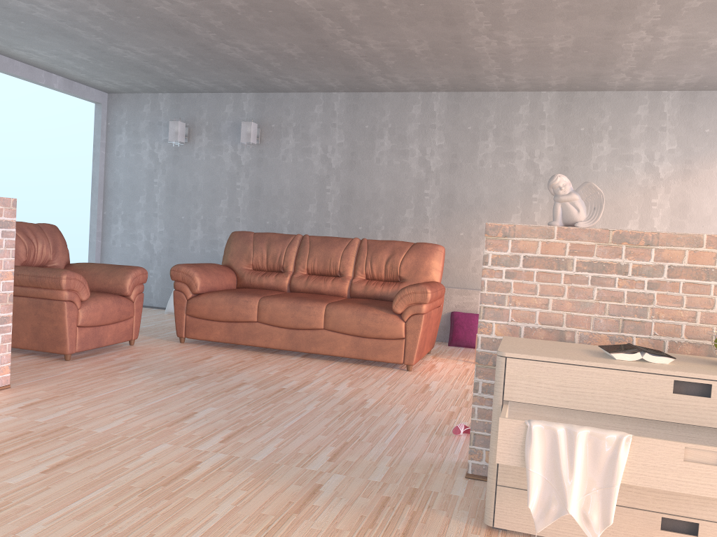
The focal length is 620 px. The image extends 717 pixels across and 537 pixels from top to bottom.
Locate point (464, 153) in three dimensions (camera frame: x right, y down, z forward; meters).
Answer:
(1.05, -1.14, 6.14)

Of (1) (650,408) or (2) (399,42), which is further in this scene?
(2) (399,42)

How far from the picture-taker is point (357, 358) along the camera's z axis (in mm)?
4689

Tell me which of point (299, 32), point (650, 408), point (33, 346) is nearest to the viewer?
point (650, 408)

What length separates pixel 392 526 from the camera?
208cm

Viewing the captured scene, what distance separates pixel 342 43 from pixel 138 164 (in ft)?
11.3

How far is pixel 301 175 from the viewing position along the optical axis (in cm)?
663

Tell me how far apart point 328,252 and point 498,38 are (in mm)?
2226

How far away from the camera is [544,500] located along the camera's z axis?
1.83 metres

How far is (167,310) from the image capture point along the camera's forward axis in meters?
6.75

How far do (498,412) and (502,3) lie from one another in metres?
2.81

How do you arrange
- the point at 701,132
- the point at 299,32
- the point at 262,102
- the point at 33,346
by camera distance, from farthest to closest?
1. the point at 262,102
2. the point at 701,132
3. the point at 299,32
4. the point at 33,346

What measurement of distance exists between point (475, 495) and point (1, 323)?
266cm

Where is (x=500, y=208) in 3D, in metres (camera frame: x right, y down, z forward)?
(1.39, -0.59, 6.05)

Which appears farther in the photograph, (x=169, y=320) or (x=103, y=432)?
(x=169, y=320)

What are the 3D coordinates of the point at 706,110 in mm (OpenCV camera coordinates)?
(3099, -1405, 5524)

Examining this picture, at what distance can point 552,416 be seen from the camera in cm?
216

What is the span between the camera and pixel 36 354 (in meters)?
4.37

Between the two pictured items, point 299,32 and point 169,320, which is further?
point 169,320

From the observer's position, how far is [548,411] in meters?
2.16

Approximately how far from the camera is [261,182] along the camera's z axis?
22.2ft

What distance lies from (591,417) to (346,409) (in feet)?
5.34

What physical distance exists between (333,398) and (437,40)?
109 inches
